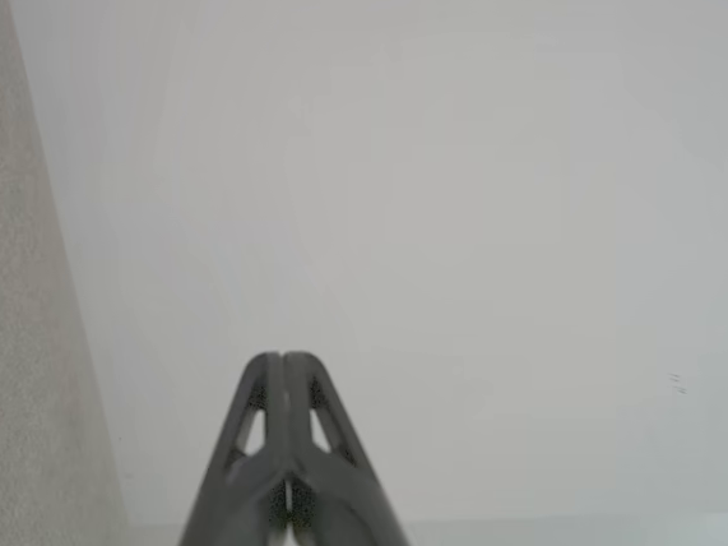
distance from camera to point (42,264)? Give it in metres. Answer in JSON.

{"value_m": 0.346}

Would you say point (36,314) lies more than 0.2 m from where the camera is? Answer in JSON.

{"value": true}

What's the depth to point (8,472)? Give it in metres. Answer in JSON.

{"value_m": 0.288}

distance from camera to point (184,475)? Give it in metres. Answer in JSON.

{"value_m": 0.761}

Taking depth into account, what's the distance between point (8,472) and point (42,264)? Give it in metres. Answer in JSON.

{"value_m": 0.120}

Checking: how far is point (23,493) from my camera right now? Give it in metres. Answer in JSON.

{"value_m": 0.302}

